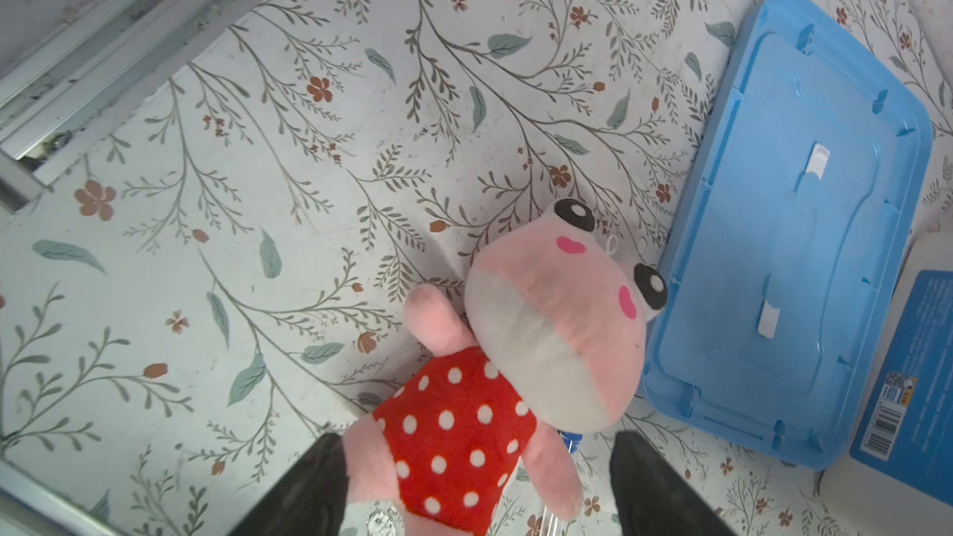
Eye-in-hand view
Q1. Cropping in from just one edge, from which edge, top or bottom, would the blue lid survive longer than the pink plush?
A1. bottom

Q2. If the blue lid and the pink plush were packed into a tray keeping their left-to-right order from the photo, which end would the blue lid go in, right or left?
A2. right

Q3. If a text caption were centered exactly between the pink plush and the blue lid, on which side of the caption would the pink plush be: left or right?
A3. left

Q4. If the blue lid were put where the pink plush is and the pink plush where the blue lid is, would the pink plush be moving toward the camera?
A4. no

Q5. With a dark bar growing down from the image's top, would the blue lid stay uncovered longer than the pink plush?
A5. no

